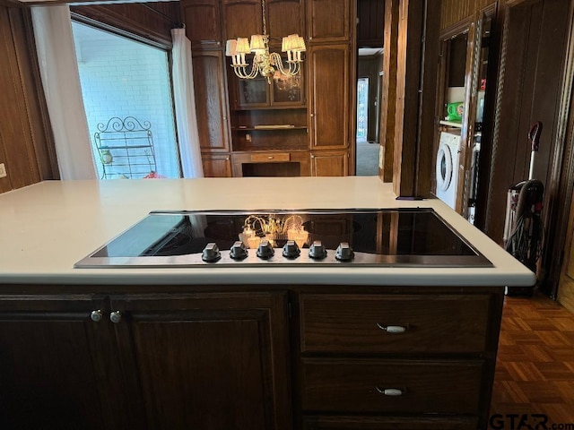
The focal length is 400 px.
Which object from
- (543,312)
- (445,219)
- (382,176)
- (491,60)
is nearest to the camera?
(445,219)

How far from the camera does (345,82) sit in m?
4.62

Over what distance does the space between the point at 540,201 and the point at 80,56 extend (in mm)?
4666

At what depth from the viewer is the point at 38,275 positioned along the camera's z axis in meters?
1.01

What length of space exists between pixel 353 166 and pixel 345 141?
32cm

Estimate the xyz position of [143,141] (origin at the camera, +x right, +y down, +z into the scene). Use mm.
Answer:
(-1752, -901, 4914)

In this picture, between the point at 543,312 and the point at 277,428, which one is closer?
the point at 277,428

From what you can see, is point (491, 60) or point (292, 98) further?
point (292, 98)

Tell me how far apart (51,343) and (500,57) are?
3349 mm

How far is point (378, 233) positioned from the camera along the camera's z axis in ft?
4.05

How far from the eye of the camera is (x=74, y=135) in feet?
7.61

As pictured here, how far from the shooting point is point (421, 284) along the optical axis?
3.18ft

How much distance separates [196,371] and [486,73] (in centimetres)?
325

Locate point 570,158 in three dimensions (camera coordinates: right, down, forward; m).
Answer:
(1.64, -0.33, 2.34)

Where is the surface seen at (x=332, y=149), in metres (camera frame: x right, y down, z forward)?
(0.54, -0.79, 4.82)

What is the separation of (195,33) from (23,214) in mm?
3800

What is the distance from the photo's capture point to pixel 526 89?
2955 mm

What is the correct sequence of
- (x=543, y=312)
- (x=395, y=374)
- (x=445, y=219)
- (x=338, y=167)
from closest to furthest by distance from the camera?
(x=395, y=374), (x=445, y=219), (x=543, y=312), (x=338, y=167)

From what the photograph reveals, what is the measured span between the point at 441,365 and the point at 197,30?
4.64 meters

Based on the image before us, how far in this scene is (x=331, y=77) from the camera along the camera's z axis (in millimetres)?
4621

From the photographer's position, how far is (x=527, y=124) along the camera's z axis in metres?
2.99

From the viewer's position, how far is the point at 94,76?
4645 mm

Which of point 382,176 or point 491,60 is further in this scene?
point 491,60
